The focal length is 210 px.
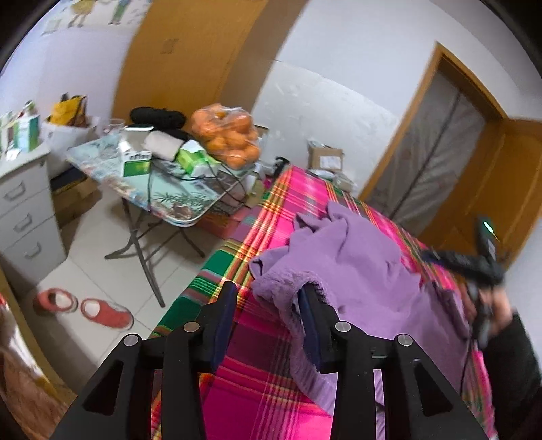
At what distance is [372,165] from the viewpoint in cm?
127.3

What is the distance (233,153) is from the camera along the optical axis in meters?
0.729

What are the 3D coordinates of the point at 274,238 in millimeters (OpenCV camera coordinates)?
(7, 8, 292)

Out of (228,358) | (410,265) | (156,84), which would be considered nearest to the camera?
(228,358)

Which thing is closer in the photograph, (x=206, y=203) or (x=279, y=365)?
(x=279, y=365)

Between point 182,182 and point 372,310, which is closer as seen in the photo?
point 372,310

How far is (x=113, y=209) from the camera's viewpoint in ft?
3.495

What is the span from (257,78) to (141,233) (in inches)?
44.98

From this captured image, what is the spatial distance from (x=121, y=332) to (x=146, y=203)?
592 mm

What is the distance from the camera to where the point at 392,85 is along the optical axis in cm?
95.4

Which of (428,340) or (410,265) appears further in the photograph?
(410,265)

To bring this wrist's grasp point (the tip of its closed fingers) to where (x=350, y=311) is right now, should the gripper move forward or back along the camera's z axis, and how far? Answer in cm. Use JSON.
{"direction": "forward", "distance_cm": 7.3}

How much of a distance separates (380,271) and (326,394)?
20.0 cm

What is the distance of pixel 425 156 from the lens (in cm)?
132.1

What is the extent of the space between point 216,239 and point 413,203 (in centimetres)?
166.4

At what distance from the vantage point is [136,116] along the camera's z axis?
542 mm

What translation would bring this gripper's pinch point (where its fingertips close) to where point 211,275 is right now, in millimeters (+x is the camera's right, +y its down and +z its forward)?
(-58, 8, 70)

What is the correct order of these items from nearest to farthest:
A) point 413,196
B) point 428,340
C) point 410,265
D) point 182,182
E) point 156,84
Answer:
1. point 428,340
2. point 410,265
3. point 182,182
4. point 156,84
5. point 413,196

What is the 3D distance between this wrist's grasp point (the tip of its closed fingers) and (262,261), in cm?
8.6

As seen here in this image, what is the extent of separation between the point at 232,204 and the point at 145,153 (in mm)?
753

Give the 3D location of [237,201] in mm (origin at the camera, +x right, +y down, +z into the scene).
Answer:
(-191, -187, 1231)

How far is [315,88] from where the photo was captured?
112.3 centimetres

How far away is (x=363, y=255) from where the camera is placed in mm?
276

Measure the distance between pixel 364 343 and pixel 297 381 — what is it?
0.109 metres

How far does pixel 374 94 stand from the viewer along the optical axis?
40.43 inches

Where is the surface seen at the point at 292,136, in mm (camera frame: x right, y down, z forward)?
(158, -669, 1334)

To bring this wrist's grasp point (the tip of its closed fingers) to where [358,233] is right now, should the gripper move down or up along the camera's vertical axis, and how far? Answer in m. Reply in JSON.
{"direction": "up", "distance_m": 0.035}
